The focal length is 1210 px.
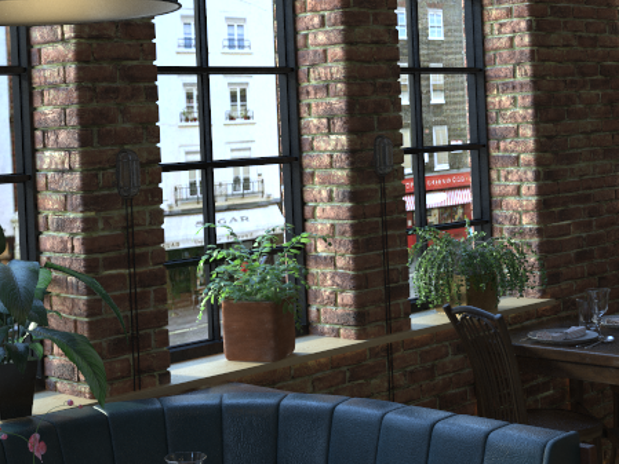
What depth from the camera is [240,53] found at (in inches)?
176

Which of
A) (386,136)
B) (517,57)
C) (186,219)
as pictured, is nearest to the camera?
(186,219)

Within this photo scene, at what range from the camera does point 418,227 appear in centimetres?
513

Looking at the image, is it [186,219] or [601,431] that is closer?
[186,219]

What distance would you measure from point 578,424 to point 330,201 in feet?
4.12

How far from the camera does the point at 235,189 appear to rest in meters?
4.48

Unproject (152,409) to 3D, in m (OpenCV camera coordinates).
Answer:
(-0.46, 0.52, 3.56)

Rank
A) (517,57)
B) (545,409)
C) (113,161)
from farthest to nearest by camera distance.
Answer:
1. (517,57)
2. (545,409)
3. (113,161)

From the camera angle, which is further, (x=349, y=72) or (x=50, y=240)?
(x=349, y=72)

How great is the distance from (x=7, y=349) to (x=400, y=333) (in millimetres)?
1807

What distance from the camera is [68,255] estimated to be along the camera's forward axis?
3.72 meters

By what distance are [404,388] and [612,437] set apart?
0.88 metres

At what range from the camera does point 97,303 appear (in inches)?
145

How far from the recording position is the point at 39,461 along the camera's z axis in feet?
10.9

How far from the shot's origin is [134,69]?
147 inches

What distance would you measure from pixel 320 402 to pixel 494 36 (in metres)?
2.49

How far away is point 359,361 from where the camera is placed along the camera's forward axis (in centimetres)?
456

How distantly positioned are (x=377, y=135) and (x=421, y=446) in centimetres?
161

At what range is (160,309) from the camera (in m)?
3.86

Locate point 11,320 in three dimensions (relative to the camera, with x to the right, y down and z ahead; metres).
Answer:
(-0.87, 0.26, 3.53)

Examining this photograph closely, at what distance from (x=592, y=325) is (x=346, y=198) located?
130 cm

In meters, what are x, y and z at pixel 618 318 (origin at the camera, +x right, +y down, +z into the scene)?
(1.27, 0.35, 5.21)

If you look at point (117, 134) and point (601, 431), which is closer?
point (117, 134)
